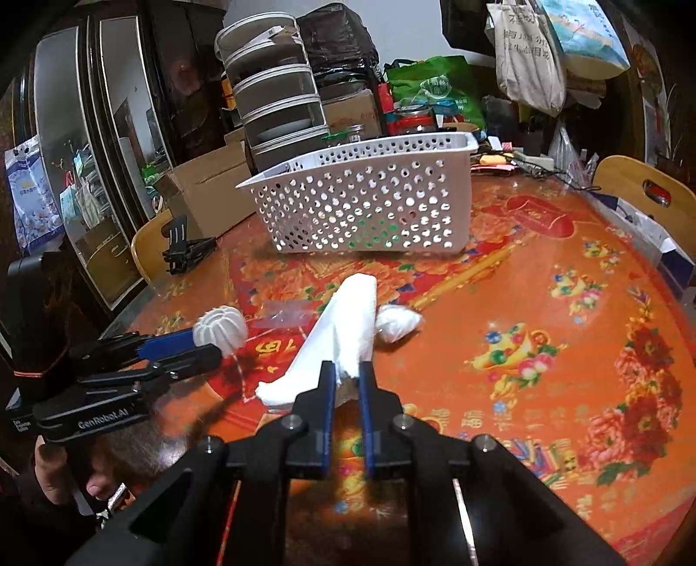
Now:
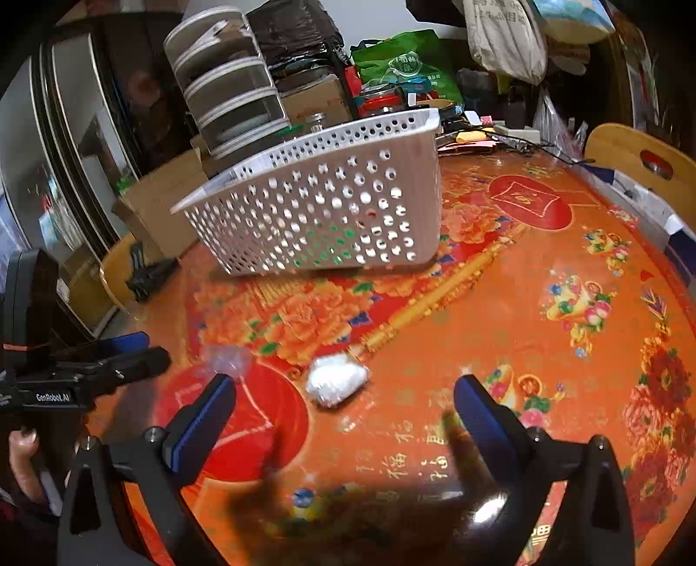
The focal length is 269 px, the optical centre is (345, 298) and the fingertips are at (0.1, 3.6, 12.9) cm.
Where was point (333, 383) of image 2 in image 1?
[398, 322]
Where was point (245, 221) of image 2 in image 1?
[298, 206]
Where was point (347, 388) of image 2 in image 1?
[406, 328]
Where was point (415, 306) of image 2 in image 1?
[450, 281]
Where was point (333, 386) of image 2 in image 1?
[398, 324]
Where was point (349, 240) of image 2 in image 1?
[390, 231]
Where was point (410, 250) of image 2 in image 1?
[448, 240]
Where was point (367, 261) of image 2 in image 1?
[411, 247]
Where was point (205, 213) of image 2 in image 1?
[262, 194]
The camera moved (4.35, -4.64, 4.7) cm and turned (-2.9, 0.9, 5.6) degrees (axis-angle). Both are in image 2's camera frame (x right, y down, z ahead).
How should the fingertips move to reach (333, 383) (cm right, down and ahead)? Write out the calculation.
Match in image 1: (398, 322)
Lens distortion: small
Corrected for the turn = (398, 322) rotated by (2.9, -0.9, -5.6) degrees = (395, 303)
Parallax in y = 303 - 383 = -80 px
Pixels from centre = 303 - 298 = 5 px
Depth = (focal length * move down - pixels from centre * move ahead) / parallax = (269 * (-4.64) - 5 * 4.7) / (-80) = (-1248.16 - 23.5) / (-80) = -1271.66 / (-80) = 15.9 cm
Right of the camera ~ -0.7 cm
Down from the camera ~ 5.2 cm
From the fingertips = (right, down, depth) - fingertips = (-0.7, 5.2, 15.9) - (0.1, 3.6, 12.9) = (-0.8, 1.6, 3.0) cm
Is that point where the fingertips would close? no
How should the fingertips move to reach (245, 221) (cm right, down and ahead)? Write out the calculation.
Match in image 1: (298, 206)
Lens distortion: too large to triangulate
Depth by eye ~ 23.9 cm
Right of the camera ~ -9.7 cm
Down from the camera ~ -7.4 cm
From the fingertips = (right, down, depth) - fingertips = (-9.7, -7.4, 23.9) - (0.1, 3.6, 12.9) = (-9.8, -11.0, 11.0) cm
Is that point where the fingertips would close? no
